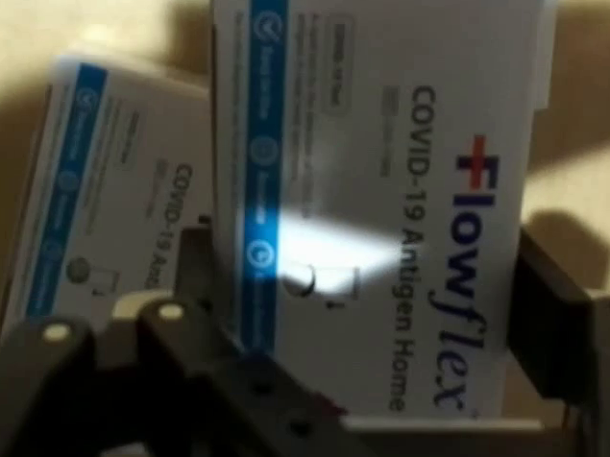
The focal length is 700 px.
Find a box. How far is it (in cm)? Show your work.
Position in the image: (374, 111)
Opposite edges: (215, 196), (520, 201)
Size in pixels = sqrt((520 - 215)^2 + (201 - 196)^2) = 305 px
Real size ≈ 6.1 cm
Depth = focal length * real size / size in pixels = 700 * 6.1 / 305 = 14.0 cm
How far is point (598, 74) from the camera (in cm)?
22.0
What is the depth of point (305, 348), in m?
0.153
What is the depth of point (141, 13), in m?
0.214
